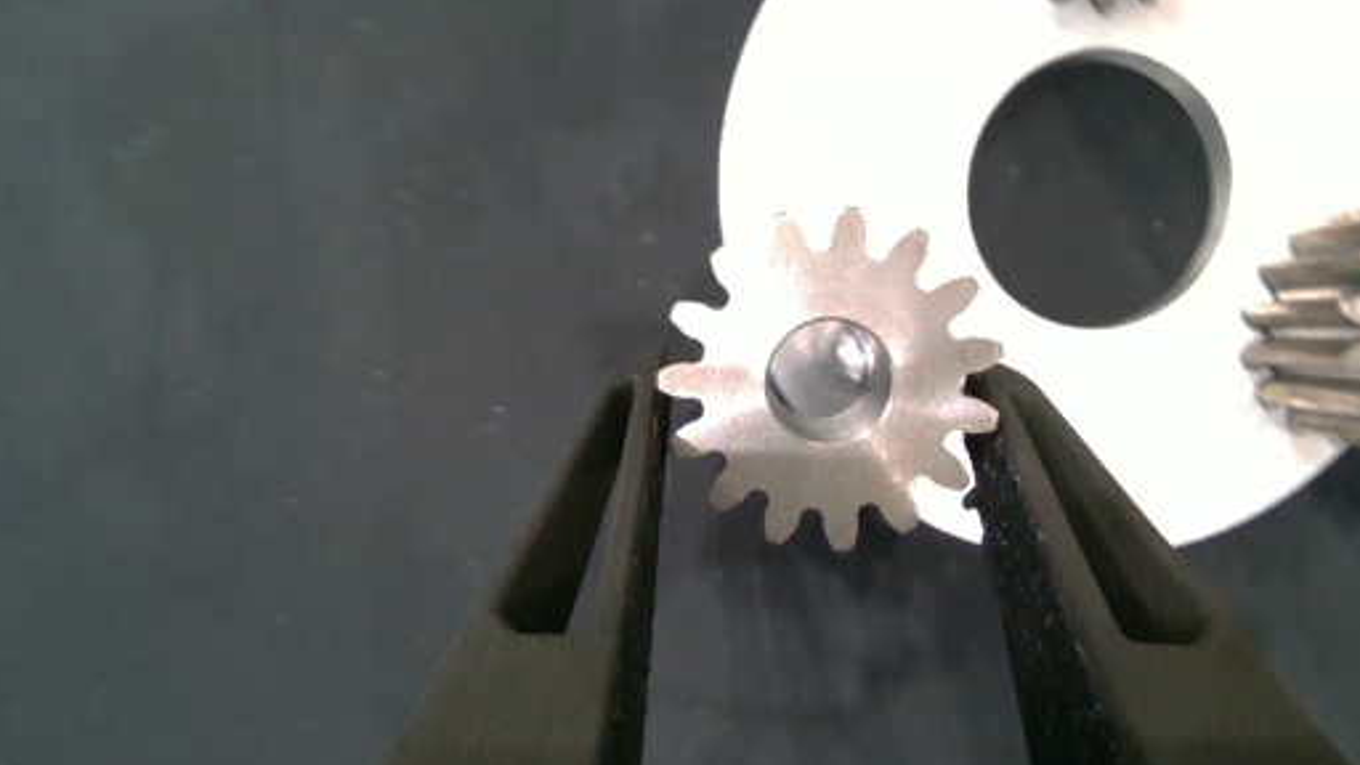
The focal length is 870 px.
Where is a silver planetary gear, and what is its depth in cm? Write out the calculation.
Location: (840, 434)
Edges: (780, 218), (871, 502)
Size in the image = sqrt((871 - 780)^2 + (502 - 218)^2) = 298 px
True size: about 3.6 cm
Depth = focal length * true size / size in the image = 870 * 3.6 / 298 = 10.5 cm
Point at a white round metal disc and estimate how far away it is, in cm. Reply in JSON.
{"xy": [1289, 43], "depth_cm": 15.5}
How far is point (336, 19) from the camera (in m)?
0.15
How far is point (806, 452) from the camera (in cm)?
10.7
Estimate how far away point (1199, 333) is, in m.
0.16
